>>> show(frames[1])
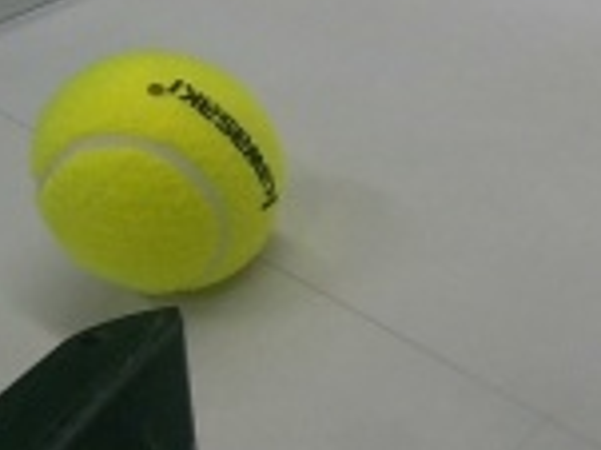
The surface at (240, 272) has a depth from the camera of 27.3 cm.
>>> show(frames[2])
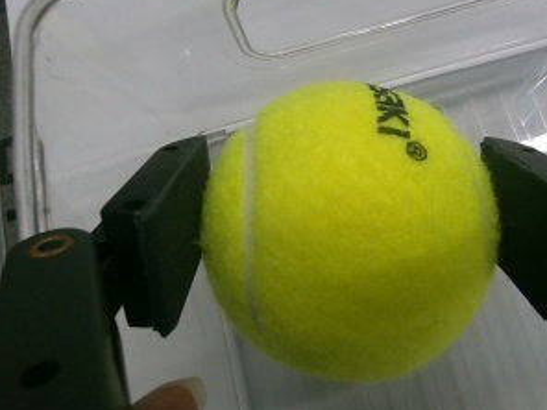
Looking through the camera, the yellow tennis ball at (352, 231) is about 7.4 cm away.
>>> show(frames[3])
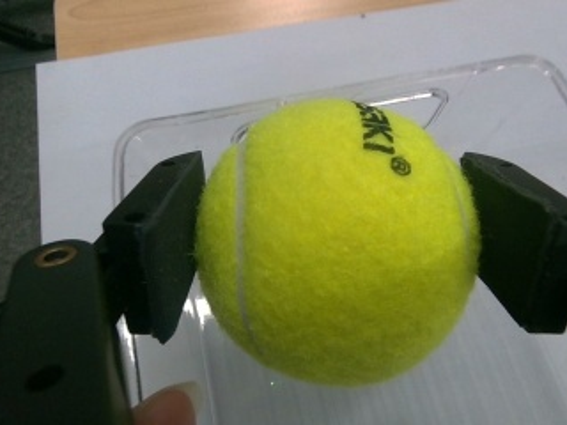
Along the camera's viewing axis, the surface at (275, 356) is 8.6 cm out.
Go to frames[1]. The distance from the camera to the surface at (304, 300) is 25.5 cm.
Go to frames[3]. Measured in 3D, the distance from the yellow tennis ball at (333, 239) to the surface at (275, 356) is 3.1 cm.
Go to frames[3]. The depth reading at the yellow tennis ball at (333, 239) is 7.5 cm.
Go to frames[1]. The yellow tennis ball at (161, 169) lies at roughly 22.8 cm from the camera.
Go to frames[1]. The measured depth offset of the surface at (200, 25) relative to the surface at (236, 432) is 20.0 cm.
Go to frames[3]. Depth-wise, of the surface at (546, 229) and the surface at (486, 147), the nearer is the surface at (546, 229).
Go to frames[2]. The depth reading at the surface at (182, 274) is 9.2 cm.
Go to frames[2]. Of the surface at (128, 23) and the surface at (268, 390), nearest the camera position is the surface at (268, 390).
